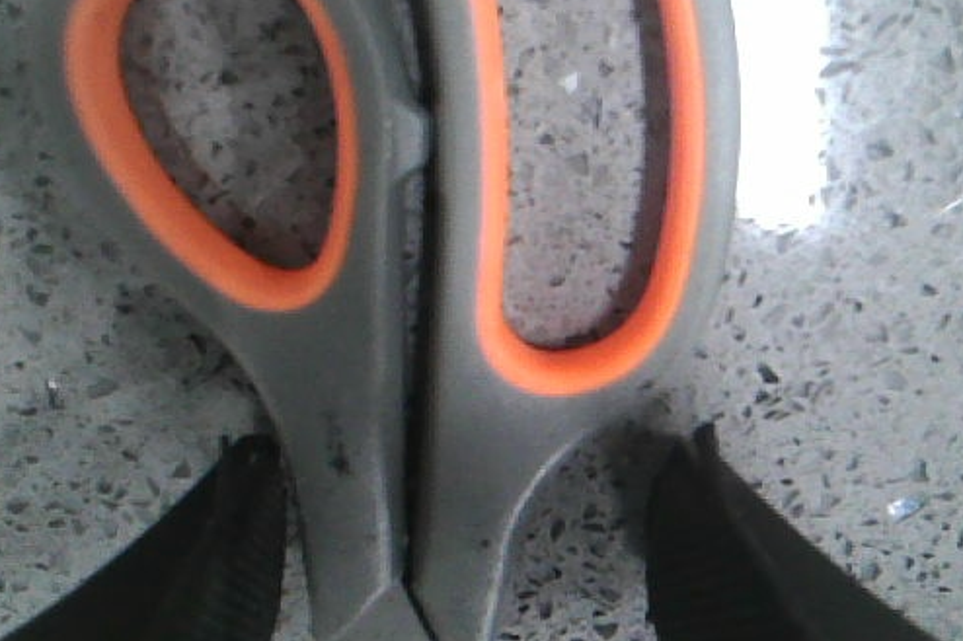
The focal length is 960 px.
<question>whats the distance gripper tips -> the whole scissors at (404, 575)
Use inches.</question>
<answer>0.6 in</answer>
